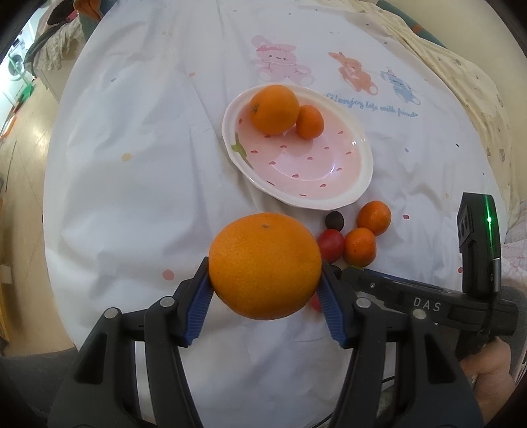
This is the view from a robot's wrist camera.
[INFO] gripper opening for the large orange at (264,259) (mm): 56
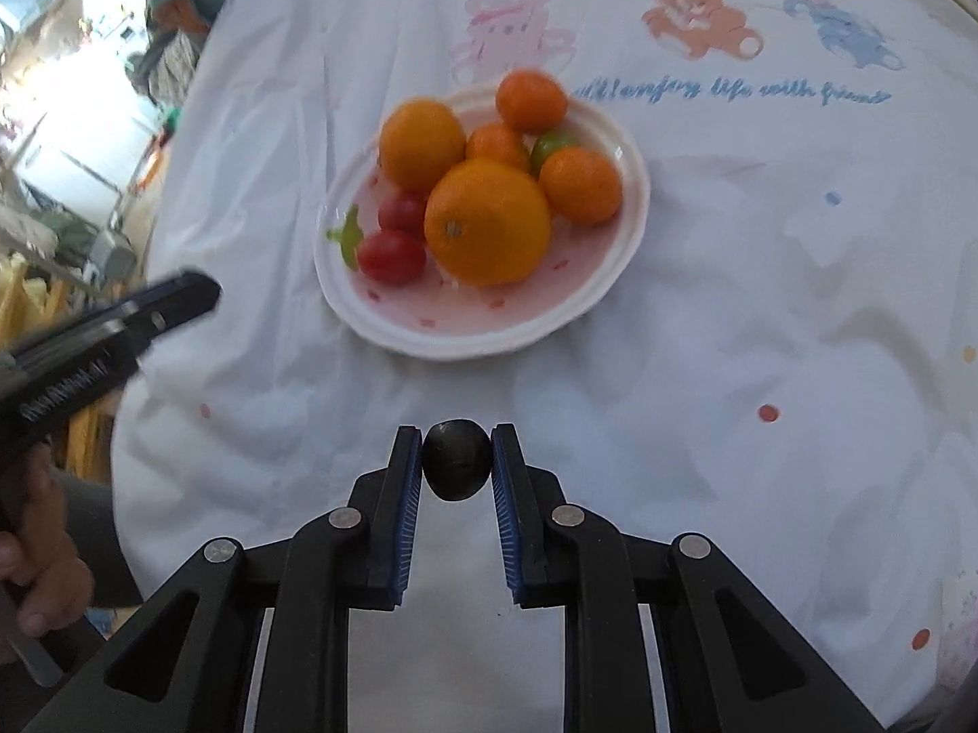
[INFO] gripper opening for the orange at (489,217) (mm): 61
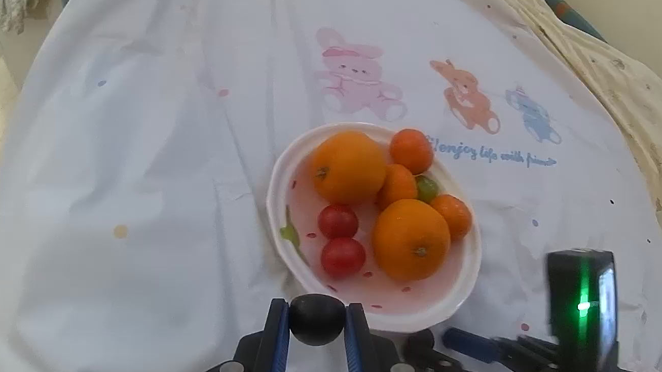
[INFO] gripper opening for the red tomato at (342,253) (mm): 34
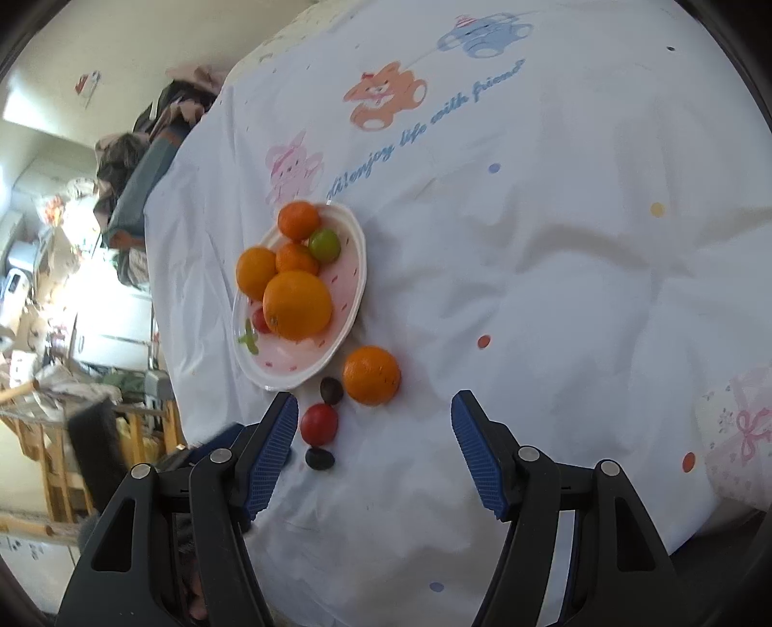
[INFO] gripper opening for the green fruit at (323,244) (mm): 29
